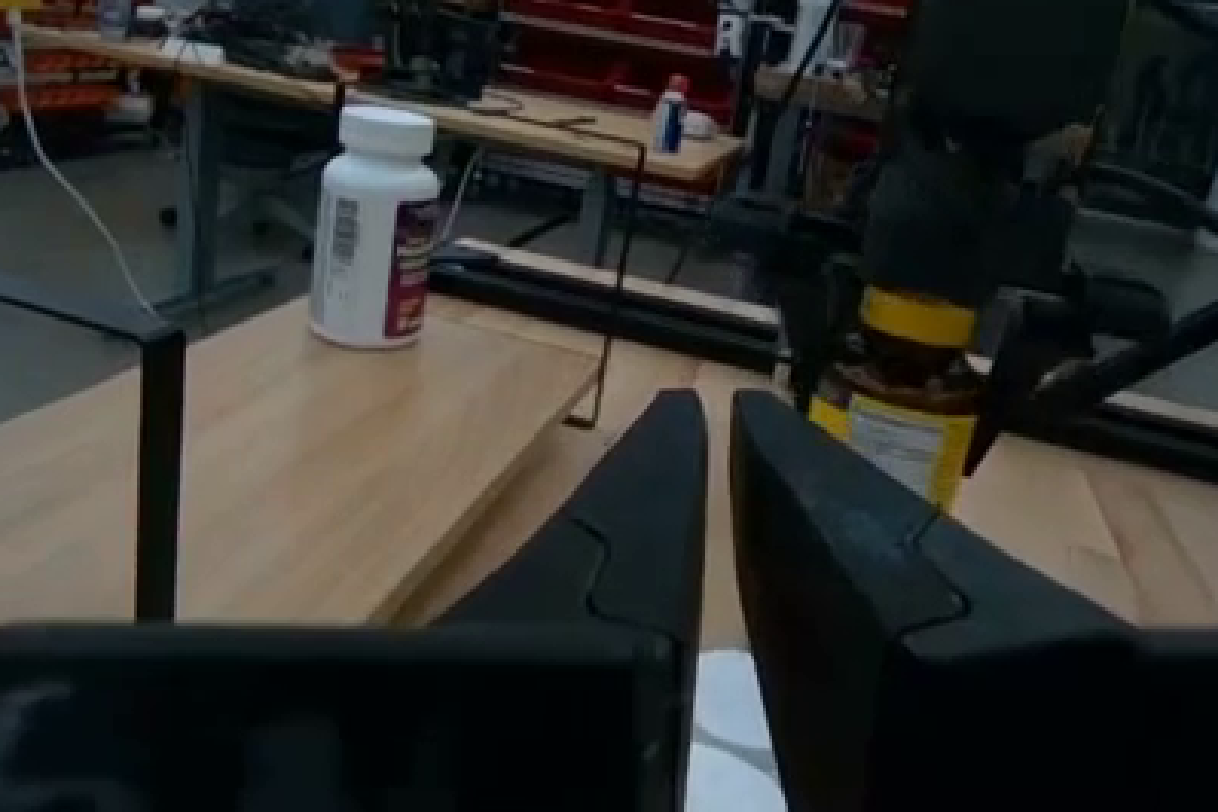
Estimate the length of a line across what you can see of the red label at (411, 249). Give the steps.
Real size ≈ 7.8 cm
Edge pixels: (401, 335), (418, 202)
Size in pixels = √((418 - 401)² + (335 - 202)²) = 134 px
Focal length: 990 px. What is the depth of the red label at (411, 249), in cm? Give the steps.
Depth = focal length · real size / size in pixels = 990 · 7.8 / 134 = 57.6 cm
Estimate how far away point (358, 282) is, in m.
0.541
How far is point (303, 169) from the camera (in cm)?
340.6
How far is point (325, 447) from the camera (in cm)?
44.2
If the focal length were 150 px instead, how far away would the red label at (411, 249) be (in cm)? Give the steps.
Depth = focal length · real size / size in pixels = 150 · 7.8 / 134 = 8.7 cm
